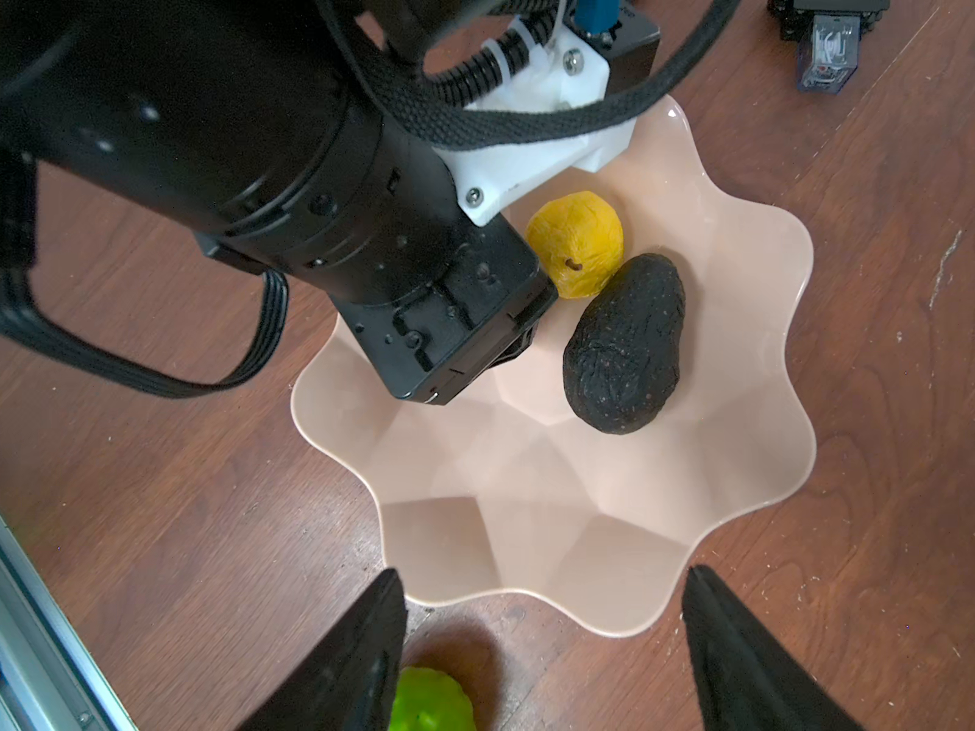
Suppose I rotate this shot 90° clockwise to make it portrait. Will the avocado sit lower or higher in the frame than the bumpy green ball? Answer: lower
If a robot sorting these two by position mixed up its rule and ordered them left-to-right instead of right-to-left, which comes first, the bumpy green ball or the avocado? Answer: the bumpy green ball
